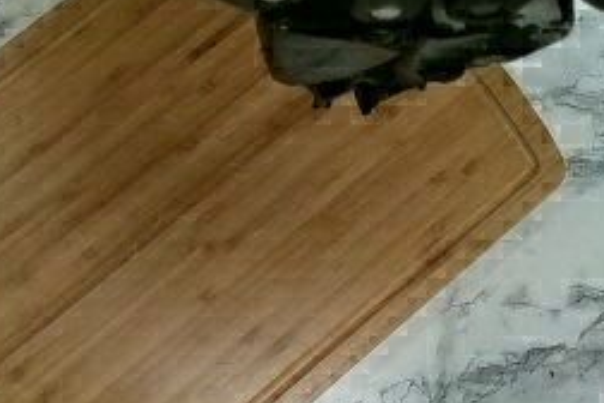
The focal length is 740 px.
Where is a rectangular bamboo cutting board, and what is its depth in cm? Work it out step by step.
Pixel: (178, 265)
Edge pixels: (26, 32), (320, 395)
Size in the image = √((320 − 26)² + (395 − 32)²) = 467 px
Real size ≈ 29.4 cm
Distance from the camera = focal length × real size / size in the image = 740 × 29.4 / 467 = 46.6 cm
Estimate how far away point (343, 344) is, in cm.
44.5
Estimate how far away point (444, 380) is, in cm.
45.3
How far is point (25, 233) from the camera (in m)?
0.45
